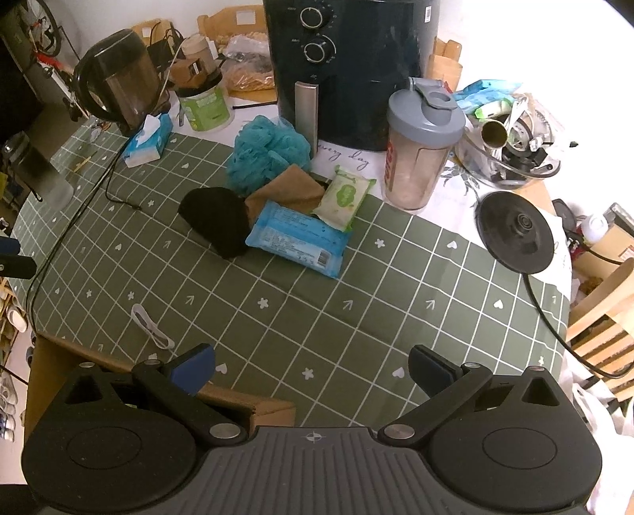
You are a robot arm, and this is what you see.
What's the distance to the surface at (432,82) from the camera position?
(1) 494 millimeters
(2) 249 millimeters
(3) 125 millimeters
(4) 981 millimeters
2
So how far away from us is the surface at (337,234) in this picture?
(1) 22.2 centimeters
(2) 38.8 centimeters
2
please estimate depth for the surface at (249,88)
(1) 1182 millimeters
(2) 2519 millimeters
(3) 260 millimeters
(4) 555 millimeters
4
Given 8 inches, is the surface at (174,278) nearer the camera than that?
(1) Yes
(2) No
2
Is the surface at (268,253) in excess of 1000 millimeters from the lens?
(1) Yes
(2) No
2
